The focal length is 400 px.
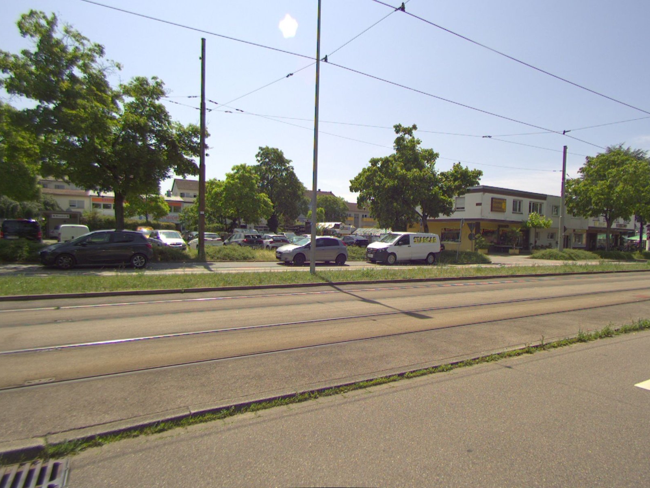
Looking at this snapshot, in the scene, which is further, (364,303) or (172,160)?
(172,160)

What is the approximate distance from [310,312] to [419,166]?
2442cm

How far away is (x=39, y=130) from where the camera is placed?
651 inches

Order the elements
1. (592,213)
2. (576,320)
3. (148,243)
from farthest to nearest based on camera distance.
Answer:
(592,213)
(148,243)
(576,320)

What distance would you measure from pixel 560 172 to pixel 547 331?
37.8m

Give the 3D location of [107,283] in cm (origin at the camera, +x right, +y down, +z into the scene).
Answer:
(-515, 90, 960)

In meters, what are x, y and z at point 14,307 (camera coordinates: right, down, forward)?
(-5.59, 1.10, 7.36)

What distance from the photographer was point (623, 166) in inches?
1556

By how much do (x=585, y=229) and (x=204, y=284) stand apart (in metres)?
65.1

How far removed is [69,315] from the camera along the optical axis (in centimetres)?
683

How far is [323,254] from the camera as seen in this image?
21323 millimetres

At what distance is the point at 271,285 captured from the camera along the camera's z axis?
10.8m

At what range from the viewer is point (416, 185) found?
26.0 m

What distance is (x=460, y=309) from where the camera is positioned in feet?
27.2

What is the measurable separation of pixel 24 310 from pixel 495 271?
1522cm

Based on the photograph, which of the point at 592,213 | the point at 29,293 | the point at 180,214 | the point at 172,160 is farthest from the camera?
the point at 180,214

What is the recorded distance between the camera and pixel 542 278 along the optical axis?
1531 centimetres

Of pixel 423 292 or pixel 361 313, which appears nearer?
pixel 361 313

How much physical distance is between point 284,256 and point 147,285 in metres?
11.2

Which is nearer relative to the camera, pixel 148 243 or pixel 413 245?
pixel 148 243

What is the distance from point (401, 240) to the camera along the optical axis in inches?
943

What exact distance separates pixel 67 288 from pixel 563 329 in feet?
32.5

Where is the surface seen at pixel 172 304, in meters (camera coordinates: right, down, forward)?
(-3.04, 1.16, 8.08)
